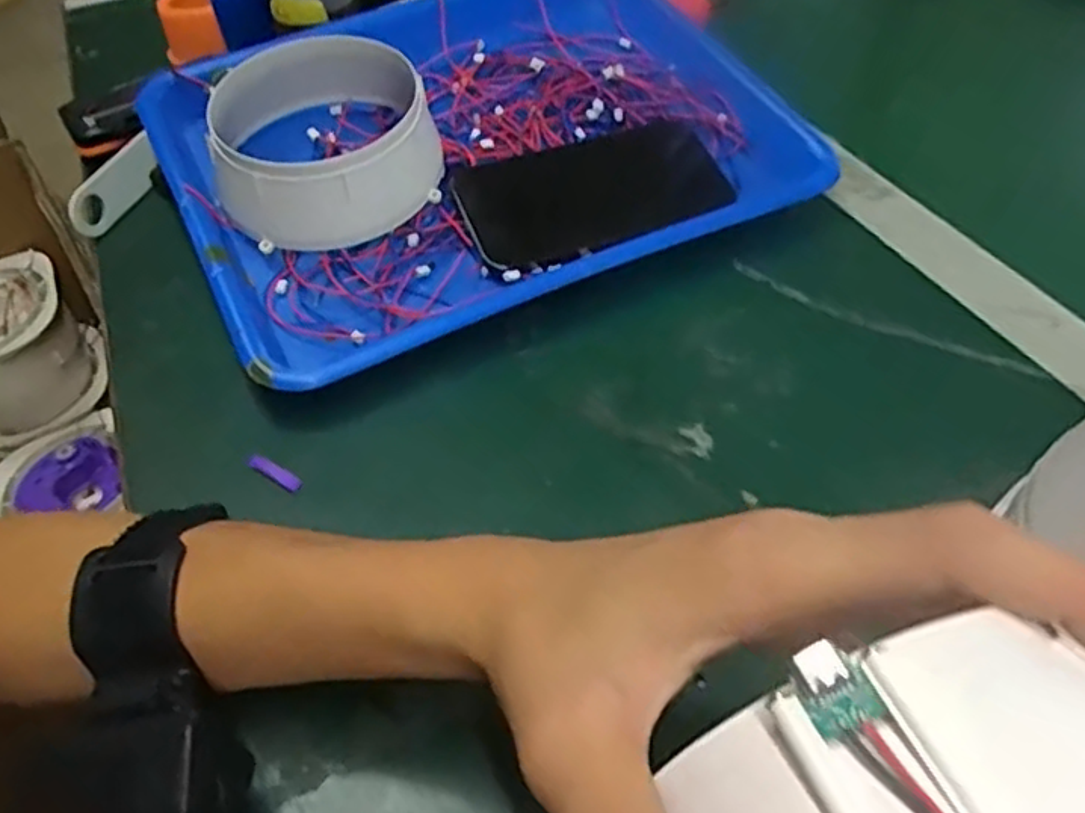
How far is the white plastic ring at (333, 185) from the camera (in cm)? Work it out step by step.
Edges: (207, 143), (441, 143)
Physical size ≈ 13.1 cm
Size in pixels = 441 - 207 = 234 px
Focal length ≈ 860 px
Distance = focal length × physical size / size in pixels = 860 × 13.1 / 234 = 48.1 cm
